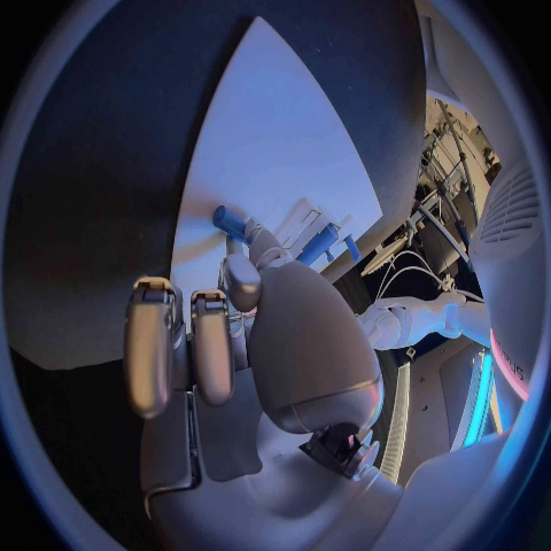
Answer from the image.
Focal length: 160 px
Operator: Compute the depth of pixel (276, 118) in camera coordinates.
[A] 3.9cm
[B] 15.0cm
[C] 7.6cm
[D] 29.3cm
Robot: [C]
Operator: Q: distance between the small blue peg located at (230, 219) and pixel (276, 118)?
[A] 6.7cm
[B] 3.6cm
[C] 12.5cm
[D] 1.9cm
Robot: [A]
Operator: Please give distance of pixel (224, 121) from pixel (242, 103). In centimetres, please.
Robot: 1.2cm.
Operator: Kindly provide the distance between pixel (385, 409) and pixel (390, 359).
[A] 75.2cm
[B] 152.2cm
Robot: [A]
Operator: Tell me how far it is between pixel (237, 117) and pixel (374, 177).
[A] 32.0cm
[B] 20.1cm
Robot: [B]
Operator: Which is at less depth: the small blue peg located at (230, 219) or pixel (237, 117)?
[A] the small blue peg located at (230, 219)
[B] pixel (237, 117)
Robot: [B]
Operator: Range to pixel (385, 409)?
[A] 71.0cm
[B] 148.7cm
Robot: [B]
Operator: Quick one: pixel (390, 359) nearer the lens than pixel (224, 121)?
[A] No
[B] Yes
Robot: [A]
